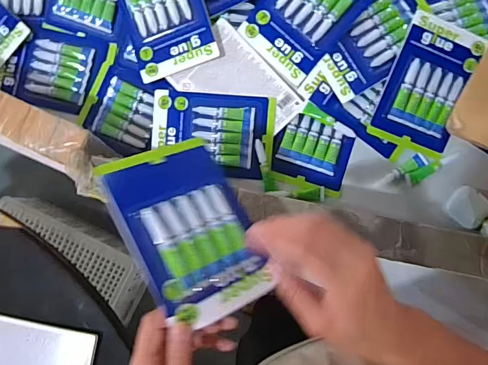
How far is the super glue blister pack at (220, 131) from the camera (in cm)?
56.8
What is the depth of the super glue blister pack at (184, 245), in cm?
37.5
